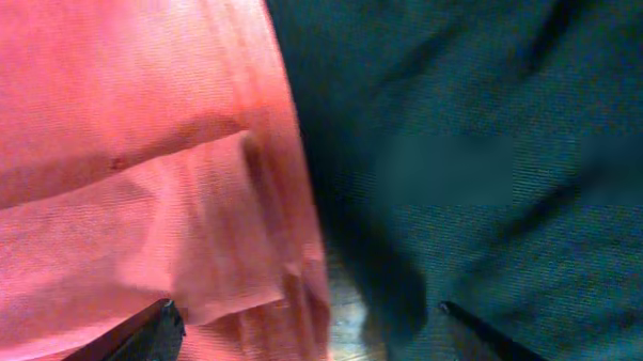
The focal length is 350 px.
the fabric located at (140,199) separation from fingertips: 0.059 metres
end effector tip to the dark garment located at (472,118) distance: 0.073 metres
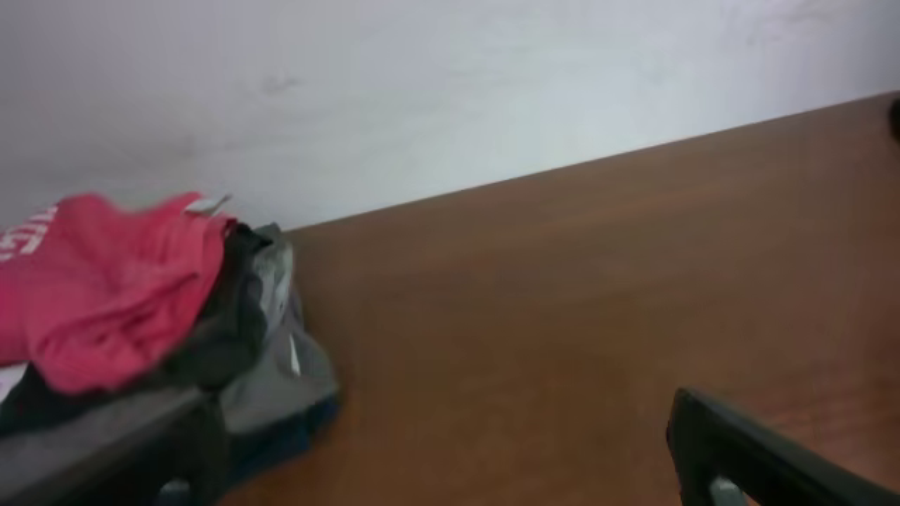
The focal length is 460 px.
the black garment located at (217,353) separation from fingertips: 0.230 metres
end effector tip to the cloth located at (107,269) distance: 0.343 metres
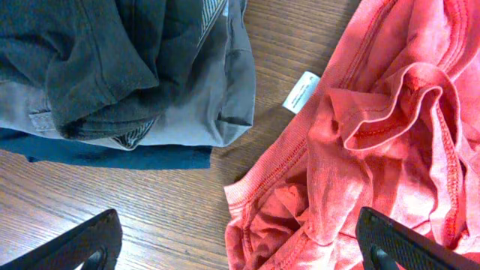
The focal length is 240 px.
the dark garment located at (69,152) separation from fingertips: 0.161 metres
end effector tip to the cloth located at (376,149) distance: 0.106 metres
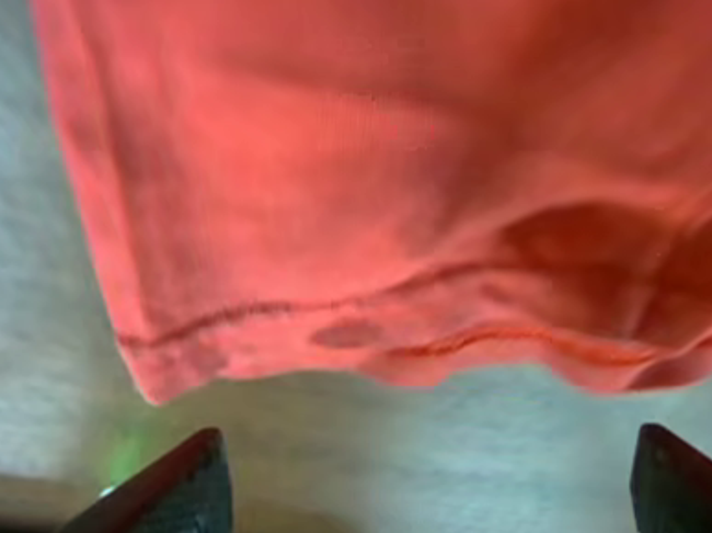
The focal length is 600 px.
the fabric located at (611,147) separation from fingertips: 0.067 metres
